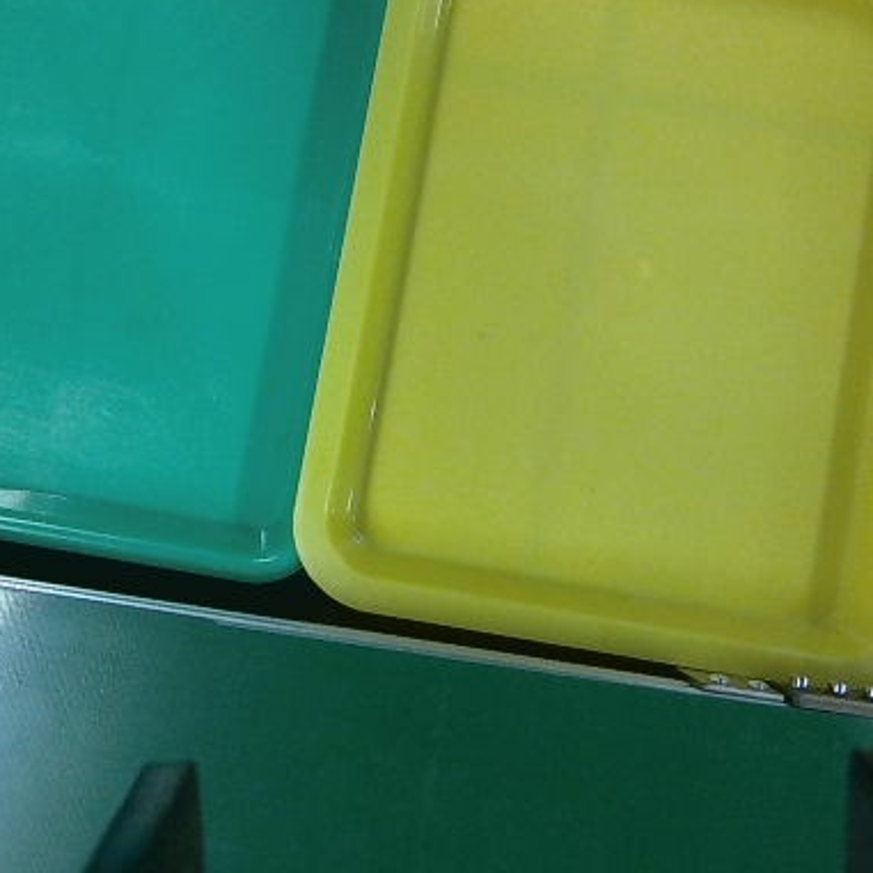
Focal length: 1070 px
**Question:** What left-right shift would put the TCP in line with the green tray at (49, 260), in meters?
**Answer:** 0.182 meters to the left

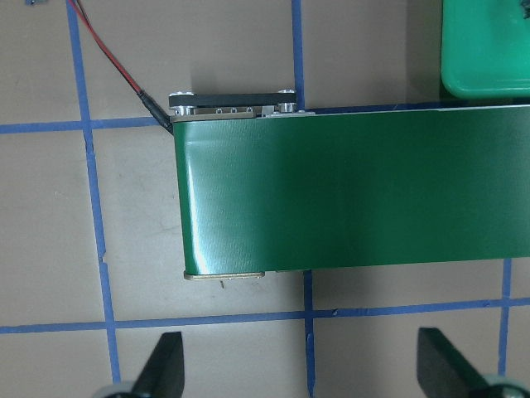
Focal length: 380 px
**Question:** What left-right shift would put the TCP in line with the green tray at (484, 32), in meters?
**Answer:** 0.219 meters to the right

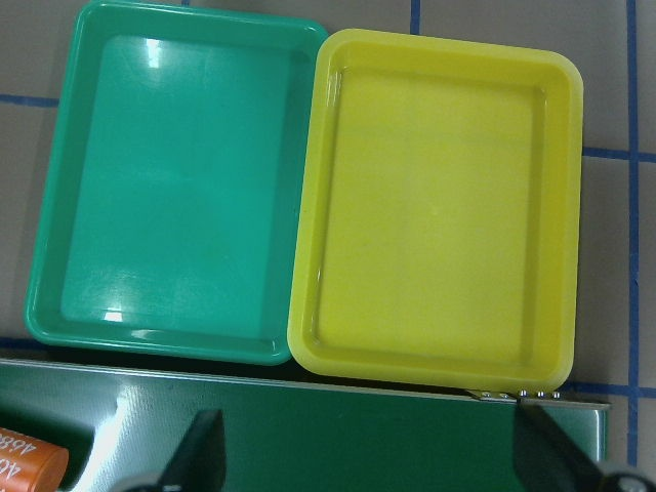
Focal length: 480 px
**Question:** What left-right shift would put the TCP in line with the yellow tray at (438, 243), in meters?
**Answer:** 0.093 meters to the right

